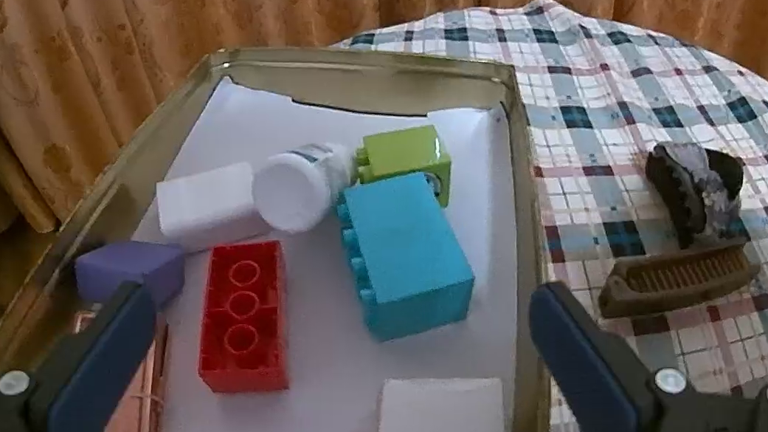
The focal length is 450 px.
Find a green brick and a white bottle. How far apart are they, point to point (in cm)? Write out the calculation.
Green brick: pixel (414, 153), depth ≈ 21.5 cm
White bottle: pixel (294, 187), depth ≈ 18.8 cm
Difference in the image plane ≈ 5.6 cm
Depth difference = 21.5 − 18.8 = 2.7 cm
Straight-line distance = √(difference in the image plane² + depth difference²) = √(5.6² + 2.7²) = 6.2 cm
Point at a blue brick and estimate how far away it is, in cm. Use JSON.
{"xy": [405, 249], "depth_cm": 17.1}
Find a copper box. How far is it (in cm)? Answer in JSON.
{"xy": [132, 412], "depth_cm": 13.4}
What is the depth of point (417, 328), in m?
0.172
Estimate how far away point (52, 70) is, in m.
0.745
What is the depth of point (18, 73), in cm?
71.5
